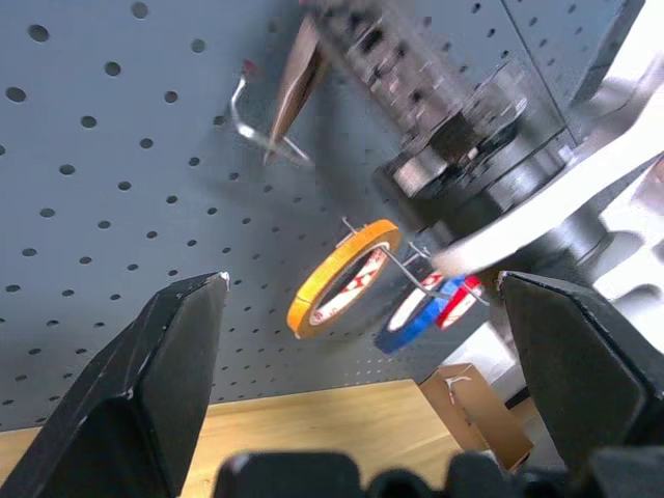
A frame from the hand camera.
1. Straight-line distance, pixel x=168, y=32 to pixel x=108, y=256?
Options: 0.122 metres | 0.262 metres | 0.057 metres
0.122 metres
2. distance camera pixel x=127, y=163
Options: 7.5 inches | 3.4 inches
7.5 inches
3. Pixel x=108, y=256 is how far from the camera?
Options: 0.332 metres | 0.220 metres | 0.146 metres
0.220 metres
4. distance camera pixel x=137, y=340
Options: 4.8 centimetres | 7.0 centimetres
7.0 centimetres
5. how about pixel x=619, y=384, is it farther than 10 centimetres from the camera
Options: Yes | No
No
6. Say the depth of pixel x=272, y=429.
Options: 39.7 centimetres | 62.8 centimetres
39.7 centimetres
